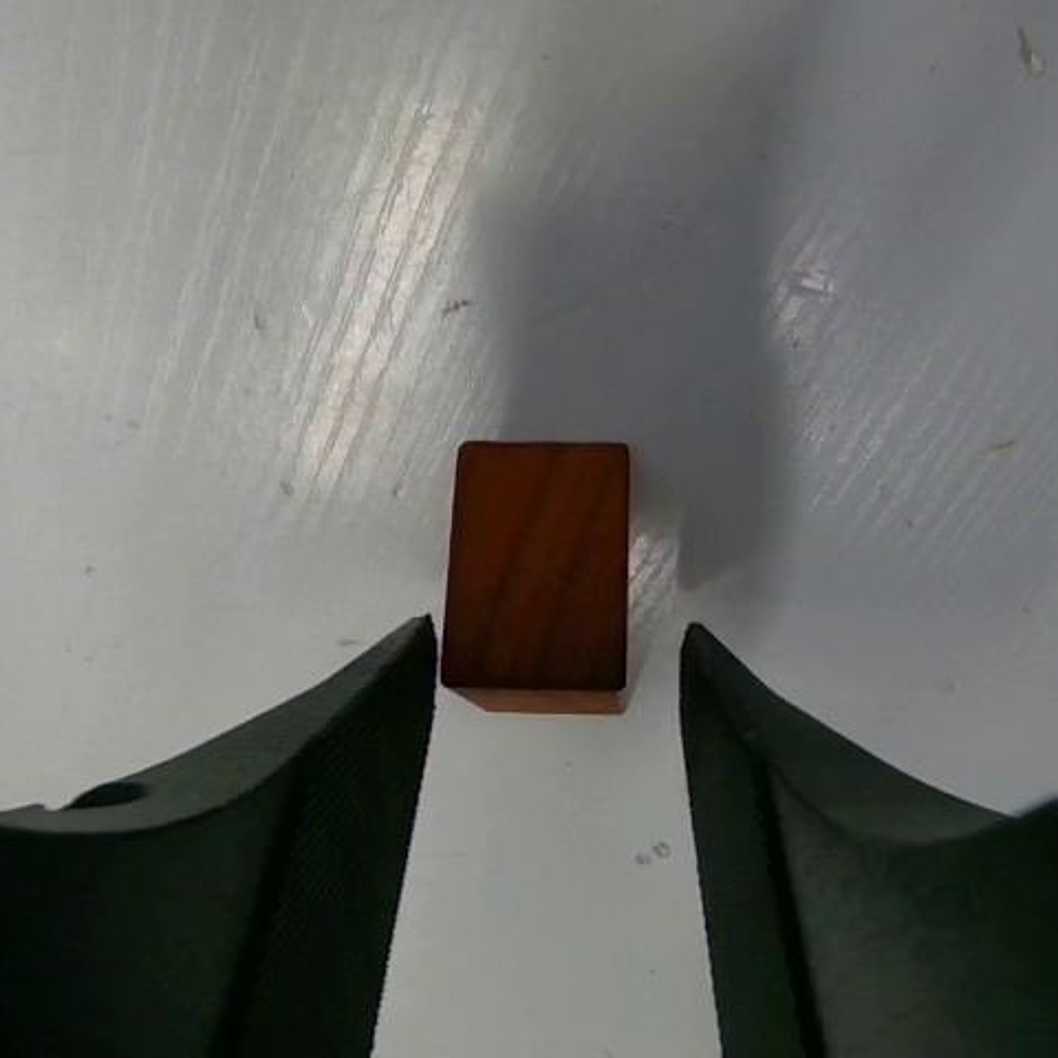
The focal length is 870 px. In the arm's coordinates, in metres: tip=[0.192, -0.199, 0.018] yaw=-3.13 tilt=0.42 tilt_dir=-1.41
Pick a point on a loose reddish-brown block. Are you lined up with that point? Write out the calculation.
Loose reddish-brown block: pixel (536, 578)
Spot straight below the gripper: (553, 637)
Offset right in the picture: about -0.002 m
Offset up in the picture: about 0.014 m
Picture right, in the arm's axes = (cos(yaw), sin(yaw)) = (cos(-3.13), sin(-3.13)) = (-1.000, -0.012)
Picture up, in the arm's axes = (-sin(yaw), cos(yaw)) = (0.012, -1.000)
Move = offset right * picture right + offset up * picture up = -0.002 * (-1.000, -0.012) + 0.014 * (0.012, -1.000) = (0.002, -0.014) m
New position = tip + move = (0.192, -0.199) + (0.002, -0.014) = (0.194, -0.213) m
Length of the move = sqrt(0.002^2 + (-0.014)^2) = 0.014 m
Lined up (within 0.02 m)? 0.014 < 0.02, so yes
